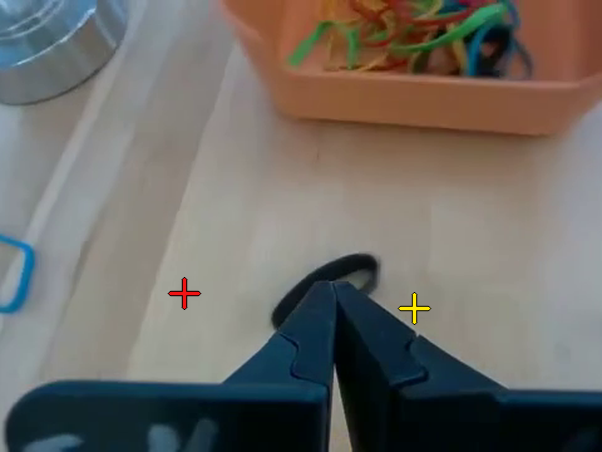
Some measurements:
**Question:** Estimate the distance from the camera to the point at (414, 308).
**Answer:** Approx. 19.8 cm.

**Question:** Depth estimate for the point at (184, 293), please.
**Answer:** Approx. 21.3 cm.

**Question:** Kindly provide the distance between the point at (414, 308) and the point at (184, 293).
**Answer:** Approx. 11.7 cm.

